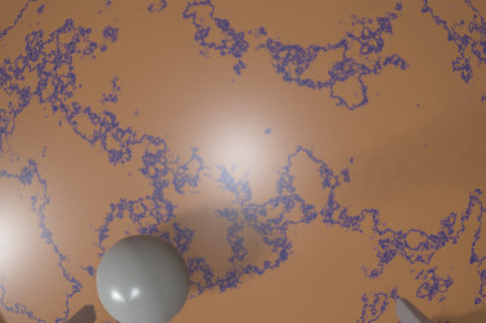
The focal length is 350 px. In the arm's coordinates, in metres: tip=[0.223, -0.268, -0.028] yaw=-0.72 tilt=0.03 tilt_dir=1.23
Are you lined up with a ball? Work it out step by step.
Ball: at (143, 281)
Spot straight below the gripper: (248, 243)
Offset right in the image ≈ -0.041 m
Offset up in the image ≈ -0.003 m
Image right, in the arm's axes = (cos(yaw), sin(yaw)) = (cos(-0.72), sin(-0.72)) = (0.752, -0.659)
Image up, in the arm's axes = (-sin(yaw), cos(yaw)) = (0.659, 0.752)
Move = offset right * image right + offset up * image up = -0.041 * (0.752, -0.659) + (-0.003) * (0.659, 0.752) = (-0.033, 0.025) m
Target = tip + move = (0.223, -0.268) + (-0.033, 0.025) = (0.190, -0.243) m
Distance to move = sqrt((-0.033)^2 + 0.025^2) = 0.041 m
Lined up (within 0.02 m)? 0.041 >= 0.02, so no
